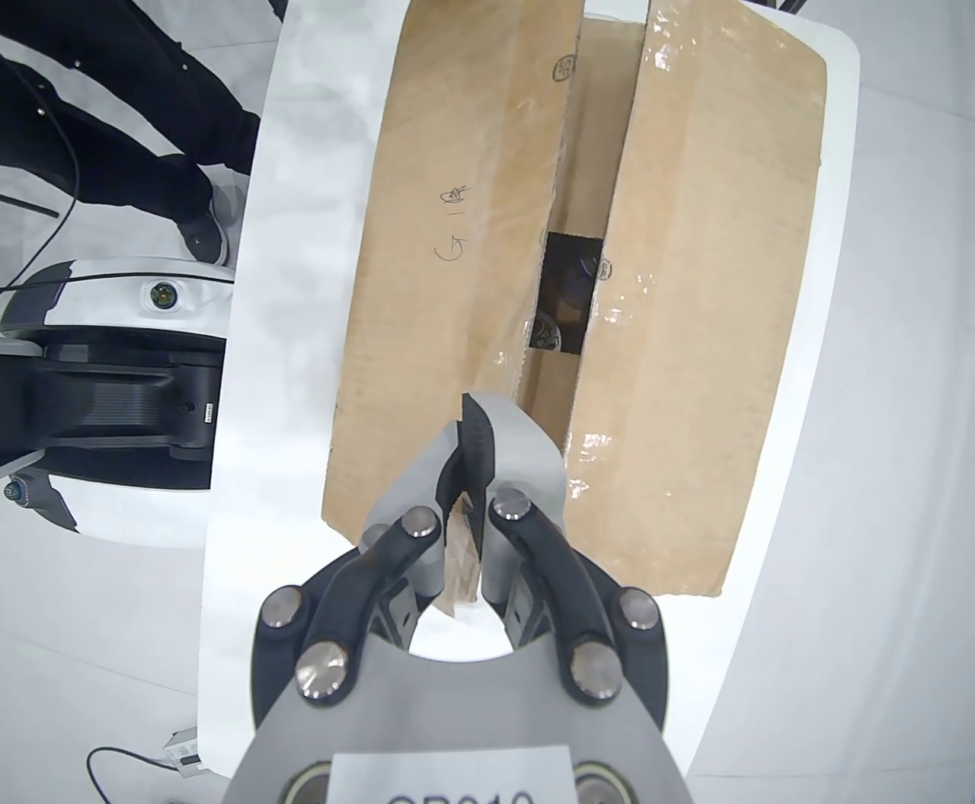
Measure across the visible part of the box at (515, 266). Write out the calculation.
Physical size ≈ 23.2 cm
Edge pixels: (363, 242), (793, 312)
Apparent size = √((793 - 363)² + (312 - 242)²) = 436 px
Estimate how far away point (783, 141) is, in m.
0.164
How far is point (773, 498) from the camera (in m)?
0.369
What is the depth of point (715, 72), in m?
0.152
